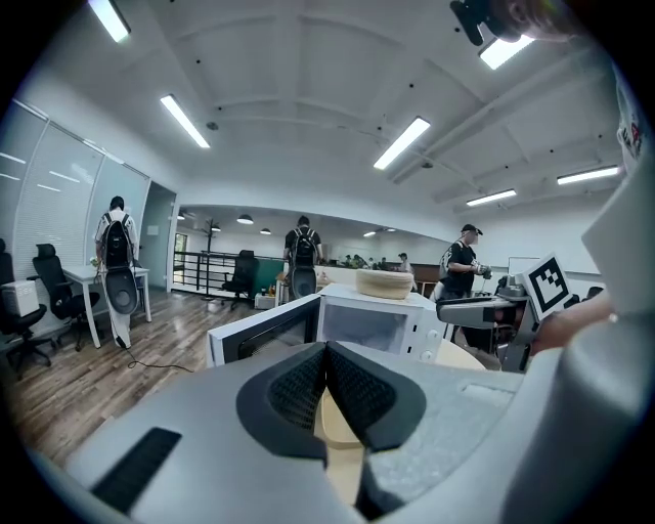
pixel x=395, y=186 camera range = 3.69 metres
d(pixel x=395, y=186, pixel x=353, y=233) = 1.83 metres
depth at pixel x=424, y=166 = 2.10 metres
viewer distance to pixel x=239, y=245 = 4.32 metres
